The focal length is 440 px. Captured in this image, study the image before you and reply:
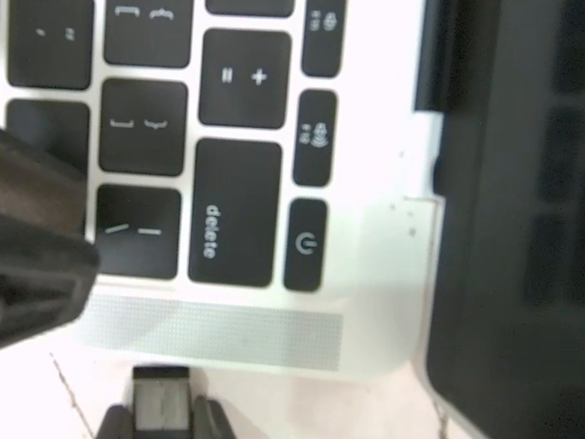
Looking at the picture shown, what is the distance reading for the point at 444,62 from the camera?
8.5 cm

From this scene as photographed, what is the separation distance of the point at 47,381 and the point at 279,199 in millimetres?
62

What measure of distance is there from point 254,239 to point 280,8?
0.129 feet

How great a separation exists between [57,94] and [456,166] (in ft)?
0.24

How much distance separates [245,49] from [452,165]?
4.1 cm

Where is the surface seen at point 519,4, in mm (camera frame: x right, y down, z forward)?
(35, -33, 82)

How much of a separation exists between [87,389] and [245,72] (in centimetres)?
7.0

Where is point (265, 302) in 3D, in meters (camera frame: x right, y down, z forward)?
(-0.006, 0.015, 0.089)

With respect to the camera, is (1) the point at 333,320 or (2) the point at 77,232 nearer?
(2) the point at 77,232

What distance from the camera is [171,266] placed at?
8.3 centimetres

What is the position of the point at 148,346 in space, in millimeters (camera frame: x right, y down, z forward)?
(-29, 24, 84)

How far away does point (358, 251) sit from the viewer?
0.296ft

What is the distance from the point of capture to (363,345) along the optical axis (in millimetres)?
95

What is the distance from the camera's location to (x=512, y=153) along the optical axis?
8.7cm

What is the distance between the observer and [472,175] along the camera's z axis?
0.09 metres

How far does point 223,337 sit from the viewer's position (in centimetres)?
8.8

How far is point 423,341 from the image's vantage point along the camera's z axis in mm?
98

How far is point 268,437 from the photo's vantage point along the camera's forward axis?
101mm

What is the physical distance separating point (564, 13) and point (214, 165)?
59 mm
